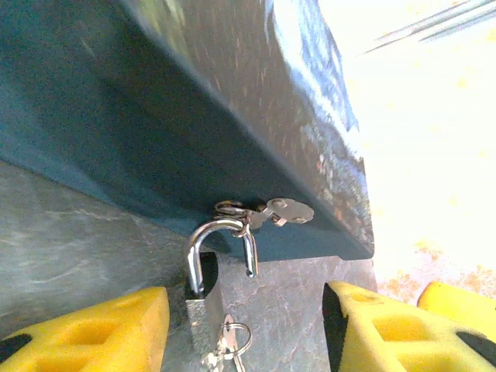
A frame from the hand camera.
- the silvery keys located at <229, 349> L-R distance from jaws (cm): left: 0.9
- TCP to the silvery keys located at <229, 349> along tool axis (cm): 3.4
- in-hand camera vertical offset from the gripper axis to the silvery keys located at <229, 349> (cm): down: 7.0
